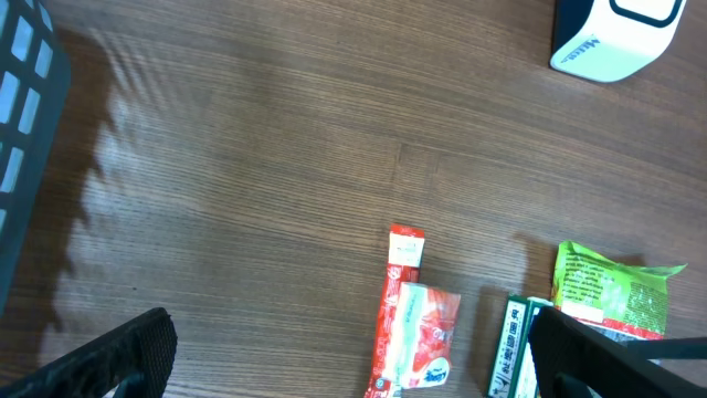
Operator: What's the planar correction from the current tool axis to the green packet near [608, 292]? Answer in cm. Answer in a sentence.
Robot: The gripper should go 22.7 centimetres to the right and 14.1 centimetres down.
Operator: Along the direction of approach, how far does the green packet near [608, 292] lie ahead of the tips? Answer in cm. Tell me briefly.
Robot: About 17.8 centimetres along the axis.
